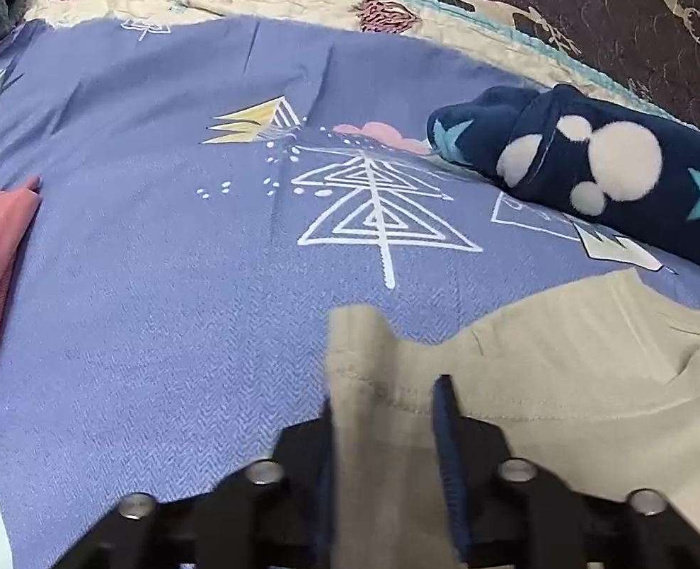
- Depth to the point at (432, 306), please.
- approx. 17.1 centimetres
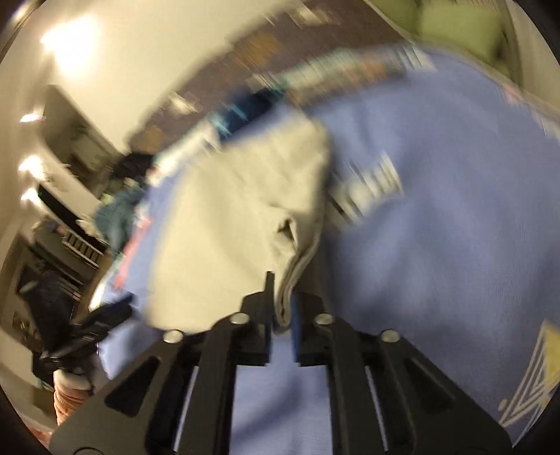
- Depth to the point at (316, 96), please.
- approx. 30.3 centimetres
